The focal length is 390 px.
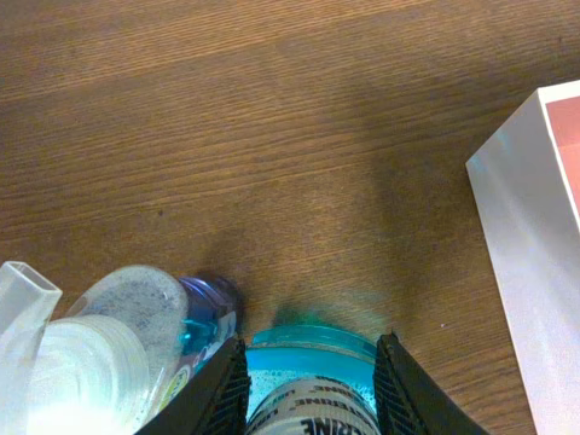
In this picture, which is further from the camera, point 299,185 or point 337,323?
point 299,185

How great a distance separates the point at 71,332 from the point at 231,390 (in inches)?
2.84

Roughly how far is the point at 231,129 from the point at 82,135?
0.108 m

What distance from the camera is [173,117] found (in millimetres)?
279

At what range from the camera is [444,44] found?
262 mm

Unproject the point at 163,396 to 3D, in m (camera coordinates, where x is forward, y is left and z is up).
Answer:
(0.147, 0.046, -0.066)

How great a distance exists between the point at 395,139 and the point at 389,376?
7.92 inches

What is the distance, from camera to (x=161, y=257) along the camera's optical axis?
0.849 ft

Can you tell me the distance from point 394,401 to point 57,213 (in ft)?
0.894

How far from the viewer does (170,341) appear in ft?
0.490

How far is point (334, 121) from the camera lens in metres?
0.261

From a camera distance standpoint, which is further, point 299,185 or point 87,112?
point 87,112

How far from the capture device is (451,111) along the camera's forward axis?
0.824ft

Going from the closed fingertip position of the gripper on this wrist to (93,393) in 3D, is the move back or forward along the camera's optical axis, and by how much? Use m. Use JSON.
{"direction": "forward", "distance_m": 0.023}

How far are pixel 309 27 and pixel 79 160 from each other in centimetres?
18.7

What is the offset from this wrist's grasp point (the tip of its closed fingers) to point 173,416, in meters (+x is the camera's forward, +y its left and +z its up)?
(-0.034, 0.023, 0.003)

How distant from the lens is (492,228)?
21.8 cm

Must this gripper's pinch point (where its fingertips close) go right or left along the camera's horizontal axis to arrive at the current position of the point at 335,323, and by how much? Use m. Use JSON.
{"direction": "right", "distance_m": 0.022}

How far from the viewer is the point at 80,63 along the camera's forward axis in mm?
299

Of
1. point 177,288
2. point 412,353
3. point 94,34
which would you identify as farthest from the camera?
point 94,34

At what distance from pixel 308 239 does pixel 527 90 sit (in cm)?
17.4

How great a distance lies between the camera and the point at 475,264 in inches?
9.05

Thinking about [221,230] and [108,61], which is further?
[108,61]

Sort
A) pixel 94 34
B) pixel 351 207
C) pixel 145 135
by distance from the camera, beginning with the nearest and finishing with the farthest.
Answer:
pixel 351 207
pixel 145 135
pixel 94 34

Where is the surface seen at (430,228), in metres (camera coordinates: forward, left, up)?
(0.238, -0.087, -0.007)

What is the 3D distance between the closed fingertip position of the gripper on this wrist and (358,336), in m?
0.145

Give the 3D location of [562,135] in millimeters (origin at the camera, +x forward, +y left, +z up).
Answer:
(210, -154, 46)
